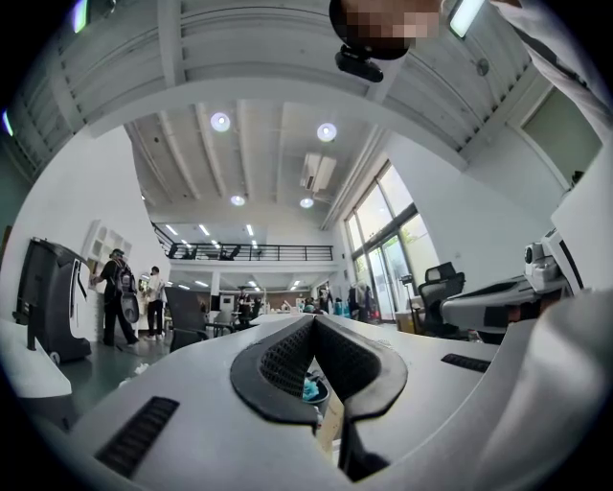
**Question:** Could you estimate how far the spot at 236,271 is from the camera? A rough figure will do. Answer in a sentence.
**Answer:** Looking through the camera, the spot at 236,271 is about 5.5 meters away.

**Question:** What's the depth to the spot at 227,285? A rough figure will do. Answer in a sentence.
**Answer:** Seen from the camera, the spot at 227,285 lies at a depth of 6.4 meters.

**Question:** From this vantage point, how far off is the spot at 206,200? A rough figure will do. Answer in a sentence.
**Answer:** The distance from the camera to the spot at 206,200 is 6.2 meters.

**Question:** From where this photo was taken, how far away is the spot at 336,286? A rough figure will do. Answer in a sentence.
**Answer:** Seen from the camera, the spot at 336,286 lies at a depth of 6.1 meters.

